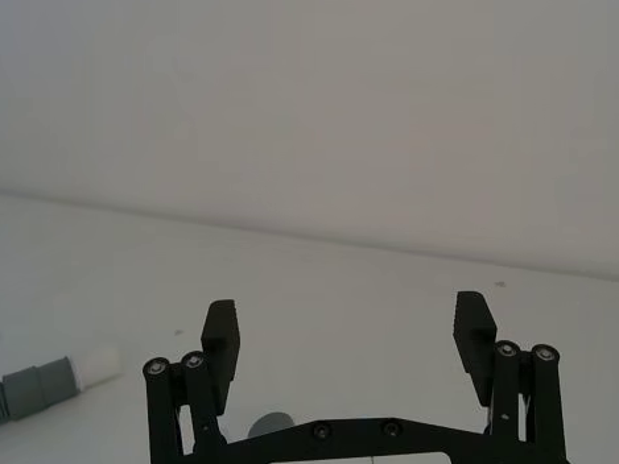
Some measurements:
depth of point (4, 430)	31.1 centimeters
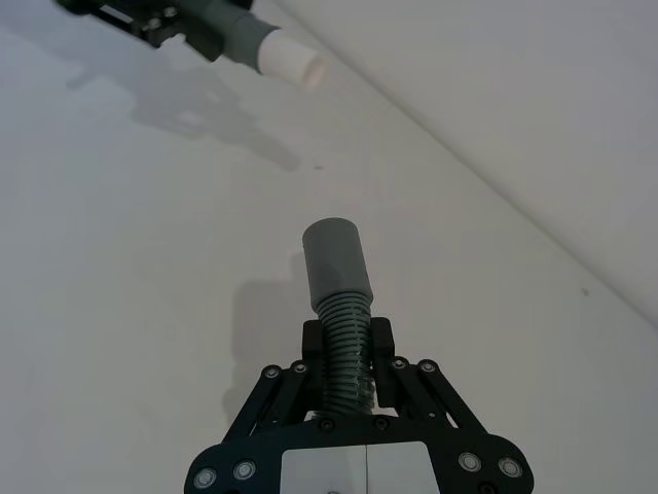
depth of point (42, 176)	25.1 centimeters
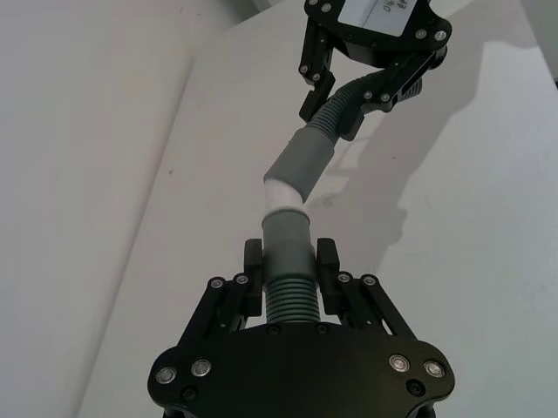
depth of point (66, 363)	40.1 centimeters
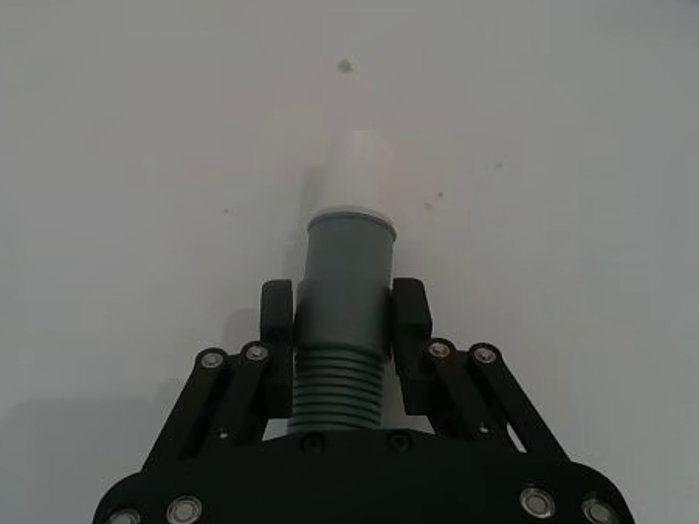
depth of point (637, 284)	17.1 centimeters
